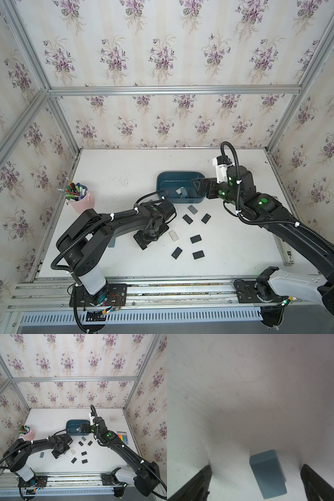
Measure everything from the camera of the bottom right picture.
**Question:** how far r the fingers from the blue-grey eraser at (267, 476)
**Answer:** I'd put it at 1cm.

